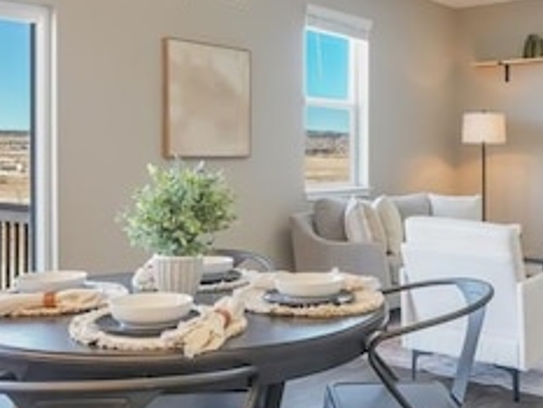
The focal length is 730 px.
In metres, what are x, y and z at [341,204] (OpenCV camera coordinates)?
(0.54, -0.01, 5.54)

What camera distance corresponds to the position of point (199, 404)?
2.28 meters

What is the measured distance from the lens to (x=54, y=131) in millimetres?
4077

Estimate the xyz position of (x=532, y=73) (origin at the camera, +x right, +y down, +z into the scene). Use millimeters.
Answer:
(2602, -1299, 7034)

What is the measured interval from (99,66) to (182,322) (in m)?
2.75

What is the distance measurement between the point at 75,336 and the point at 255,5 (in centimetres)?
382

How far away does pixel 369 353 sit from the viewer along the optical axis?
194 centimetres

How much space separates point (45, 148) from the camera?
412cm

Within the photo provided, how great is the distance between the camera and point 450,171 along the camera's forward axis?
751 centimetres

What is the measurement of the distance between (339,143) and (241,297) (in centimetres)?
421

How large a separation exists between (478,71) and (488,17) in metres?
0.56

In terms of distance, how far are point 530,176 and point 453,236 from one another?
3817 millimetres

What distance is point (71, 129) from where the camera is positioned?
4.13 meters

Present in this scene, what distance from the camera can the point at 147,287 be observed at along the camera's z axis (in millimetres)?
2307

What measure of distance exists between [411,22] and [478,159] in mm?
1663

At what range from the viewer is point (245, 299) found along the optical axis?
213 cm

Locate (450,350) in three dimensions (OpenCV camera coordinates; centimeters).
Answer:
(96, 77, 386)

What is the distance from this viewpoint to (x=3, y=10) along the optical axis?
3.91m
